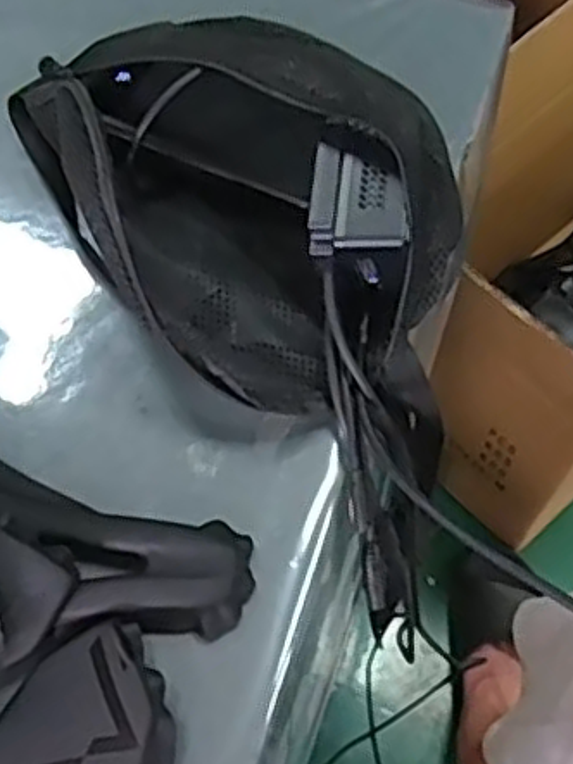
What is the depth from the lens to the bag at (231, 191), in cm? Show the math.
Opposite edges: (45, 59), (383, 363)
Real size parallel to the image plane: about 24.3 cm
Size in the image = sqrt((383 - 45)^2 + (363 - 59)^2) = 455 px
Focal length: about 970 px
Distance from the camera = focal length * real size / size in the image = 970 * 24.3 / 455 = 51.8 cm
